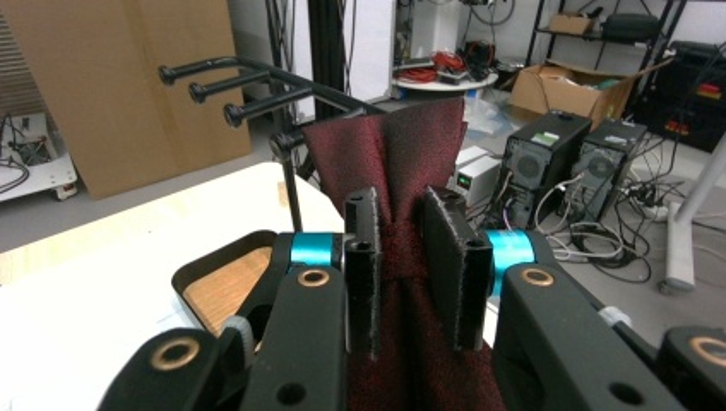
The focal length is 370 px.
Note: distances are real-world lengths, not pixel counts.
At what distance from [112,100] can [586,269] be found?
1.912m

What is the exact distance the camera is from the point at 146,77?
1.534 metres

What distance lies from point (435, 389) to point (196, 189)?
49.4cm

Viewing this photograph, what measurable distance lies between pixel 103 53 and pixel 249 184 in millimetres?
1332

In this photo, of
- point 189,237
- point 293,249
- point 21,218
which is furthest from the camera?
point 21,218

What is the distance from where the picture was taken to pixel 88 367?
0.899ft

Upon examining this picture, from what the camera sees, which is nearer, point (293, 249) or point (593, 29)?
point (293, 249)

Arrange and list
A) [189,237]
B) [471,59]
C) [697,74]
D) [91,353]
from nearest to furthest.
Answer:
[91,353]
[189,237]
[697,74]
[471,59]

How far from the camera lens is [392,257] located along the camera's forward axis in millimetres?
106

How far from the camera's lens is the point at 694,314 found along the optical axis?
3.710 ft

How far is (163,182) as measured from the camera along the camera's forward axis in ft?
5.752

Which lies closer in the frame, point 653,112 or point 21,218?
point 21,218

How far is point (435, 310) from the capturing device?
0.311 feet

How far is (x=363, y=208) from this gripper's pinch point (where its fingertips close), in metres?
0.021

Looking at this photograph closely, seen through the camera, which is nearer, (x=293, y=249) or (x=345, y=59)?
(x=293, y=249)

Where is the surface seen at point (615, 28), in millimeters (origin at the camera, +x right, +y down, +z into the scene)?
(1532, -1071, 2239)

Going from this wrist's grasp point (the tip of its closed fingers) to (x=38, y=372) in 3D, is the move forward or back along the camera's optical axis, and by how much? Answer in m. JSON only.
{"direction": "forward", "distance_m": 0.158}

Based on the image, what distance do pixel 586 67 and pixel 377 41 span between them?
5.310 ft

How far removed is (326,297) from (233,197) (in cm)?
43.1

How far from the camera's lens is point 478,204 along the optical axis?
158.0 cm

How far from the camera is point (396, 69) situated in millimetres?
2703

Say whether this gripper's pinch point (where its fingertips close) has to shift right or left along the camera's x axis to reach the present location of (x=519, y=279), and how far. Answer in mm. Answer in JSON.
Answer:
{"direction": "right", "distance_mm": 19}

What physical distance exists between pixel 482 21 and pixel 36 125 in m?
3.051

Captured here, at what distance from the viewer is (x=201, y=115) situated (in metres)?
1.760

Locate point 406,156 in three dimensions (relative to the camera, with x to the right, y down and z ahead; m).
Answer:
(0.014, -0.015, 0.120)

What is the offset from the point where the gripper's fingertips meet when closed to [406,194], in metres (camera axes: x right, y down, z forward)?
(0.005, -0.010, 0.005)

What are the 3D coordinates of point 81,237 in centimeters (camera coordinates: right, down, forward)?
(-32.4, 3.7, 42.5)
